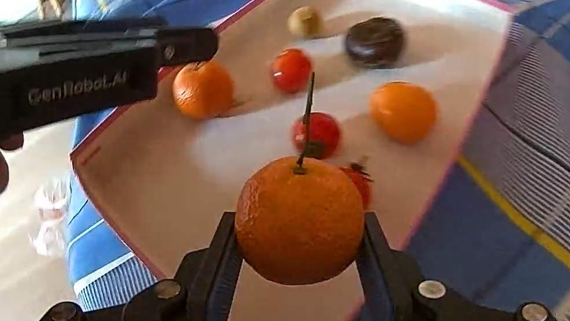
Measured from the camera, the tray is 21 cm away.
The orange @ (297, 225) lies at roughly 10 cm from the camera.
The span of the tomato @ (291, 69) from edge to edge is 3 cm.
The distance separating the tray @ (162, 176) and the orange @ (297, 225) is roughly 14 cm.
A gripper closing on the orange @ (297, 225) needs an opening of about 4 cm.
